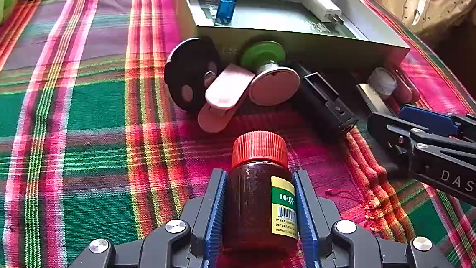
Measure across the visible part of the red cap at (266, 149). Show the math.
True span ≈ 2.5 cm
Edge pixels: (233, 149), (286, 149)
Span in the image = 286 - 233 = 53 px
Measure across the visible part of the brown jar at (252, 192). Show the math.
True span ≈ 2.8 cm
Edge pixels: (226, 192), (294, 192)
Span in the image = 294 - 226 = 68 px
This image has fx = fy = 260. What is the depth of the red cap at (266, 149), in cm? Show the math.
Depth = focal length × true span / span in the image = 260 × 2.5 / 53 = 12.3 cm
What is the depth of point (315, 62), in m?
0.214
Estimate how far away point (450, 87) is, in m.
0.320
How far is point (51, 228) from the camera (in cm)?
8.3
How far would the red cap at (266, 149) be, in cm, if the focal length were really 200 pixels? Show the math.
Depth = focal length × true span / span in the image = 200 × 2.5 / 53 = 9.4 cm
